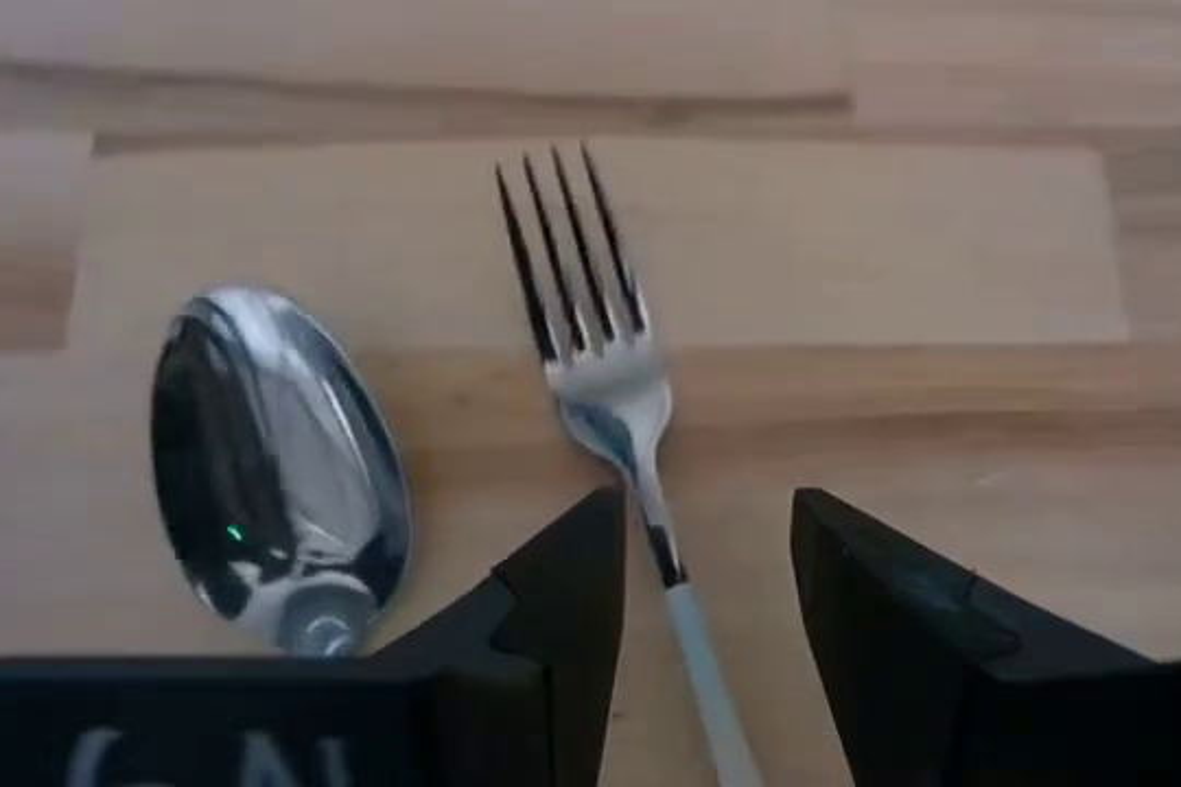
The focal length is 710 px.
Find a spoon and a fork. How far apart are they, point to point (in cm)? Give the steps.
Spoon: pixel (278, 468), depth ≈ 10.8 cm
Fork: pixel (611, 390), depth ≈ 12.6 cm
Difference in the image plane ≈ 5.2 cm
Depth difference = 12.6 - 10.8 = 1.8 cm
Total distance = sqrt(difference in the image plane^2 + depth difference^2) = sqrt(5.2^2 + 1.8^2) = 5.5 cm
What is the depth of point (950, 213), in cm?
13.4
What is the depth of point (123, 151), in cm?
13.2
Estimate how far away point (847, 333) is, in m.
0.13
